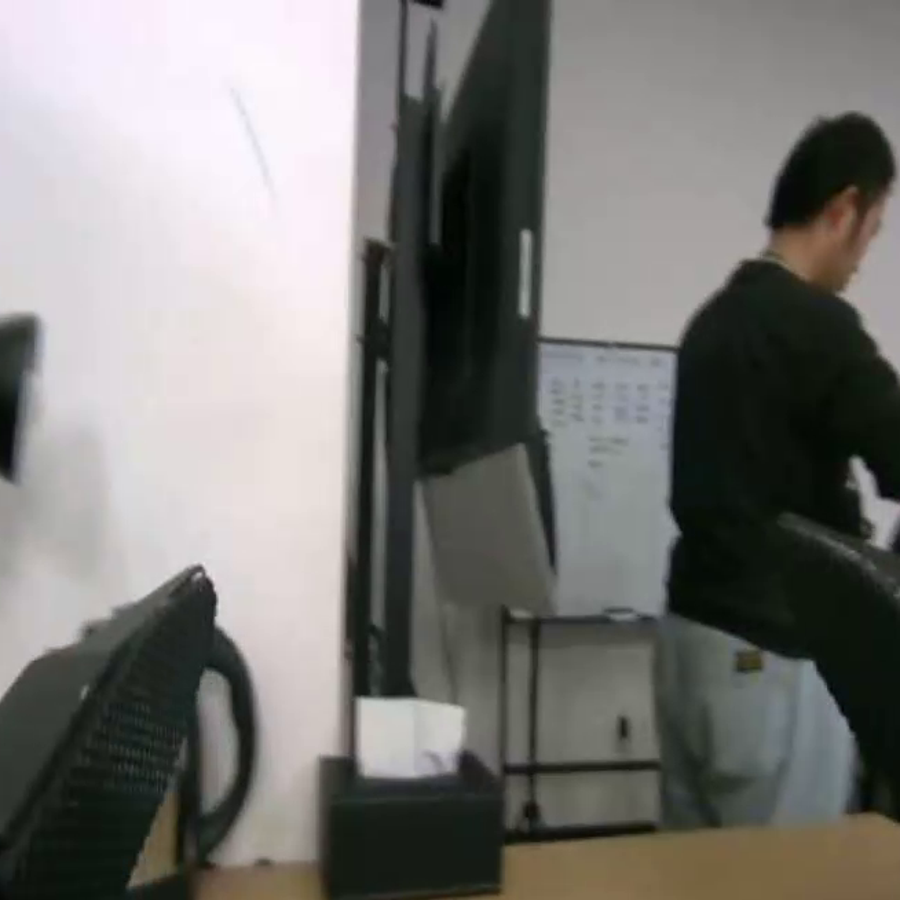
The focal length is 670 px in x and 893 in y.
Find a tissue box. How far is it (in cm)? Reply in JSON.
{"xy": [401, 841], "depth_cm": 73.6}
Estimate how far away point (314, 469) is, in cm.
83.0
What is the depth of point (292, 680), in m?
0.825
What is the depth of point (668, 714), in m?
1.406
